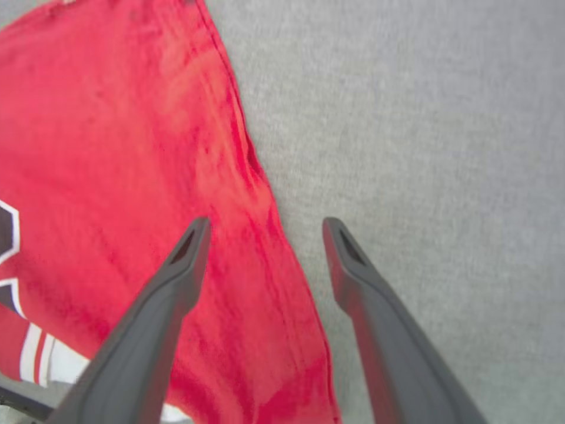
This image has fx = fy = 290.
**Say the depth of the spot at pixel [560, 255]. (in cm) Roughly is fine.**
Around 16 cm.

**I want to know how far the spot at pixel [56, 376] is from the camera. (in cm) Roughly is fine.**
Its depth is about 15 cm.

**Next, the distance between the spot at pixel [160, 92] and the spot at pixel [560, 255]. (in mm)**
~249 mm

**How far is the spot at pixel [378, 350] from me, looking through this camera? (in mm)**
That's 66 mm.

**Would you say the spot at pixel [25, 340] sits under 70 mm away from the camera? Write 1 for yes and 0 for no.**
0

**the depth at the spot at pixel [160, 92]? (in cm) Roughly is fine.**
The depth is 17 cm.

